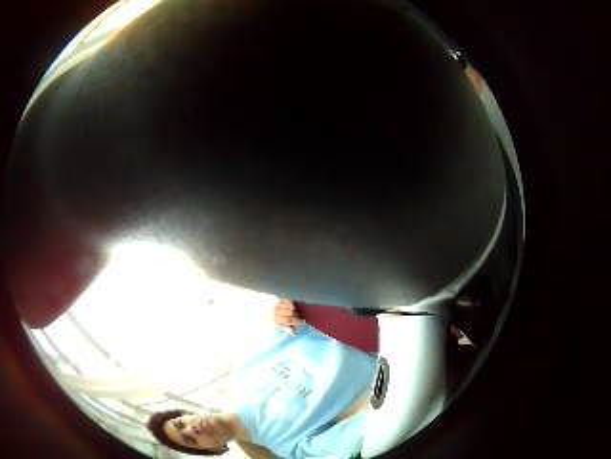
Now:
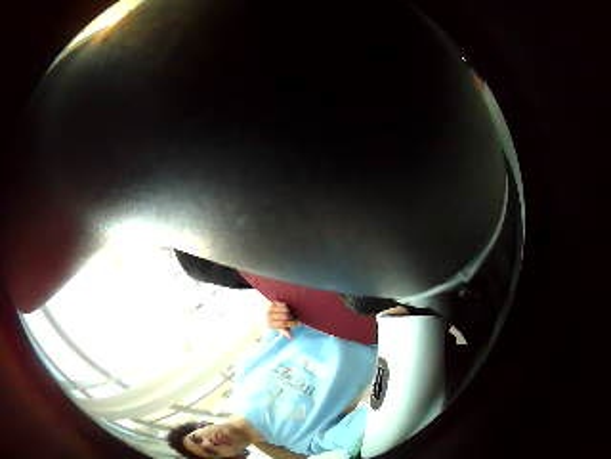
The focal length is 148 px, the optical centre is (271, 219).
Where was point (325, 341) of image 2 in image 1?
[326, 343]
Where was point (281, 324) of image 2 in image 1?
[286, 321]
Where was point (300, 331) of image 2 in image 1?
[303, 330]
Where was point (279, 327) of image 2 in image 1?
[284, 325]
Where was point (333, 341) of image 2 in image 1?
[334, 344]
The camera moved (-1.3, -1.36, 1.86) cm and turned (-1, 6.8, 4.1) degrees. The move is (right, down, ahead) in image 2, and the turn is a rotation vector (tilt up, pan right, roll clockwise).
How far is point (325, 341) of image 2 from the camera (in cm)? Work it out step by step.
In image 1: (326, 343)
Lens distortion: too large to triangulate
Depth ≈ 35.8 cm
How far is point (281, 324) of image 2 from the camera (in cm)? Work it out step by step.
In image 1: (286, 321)
Lens distortion: too large to triangulate
Depth ≈ 34.6 cm
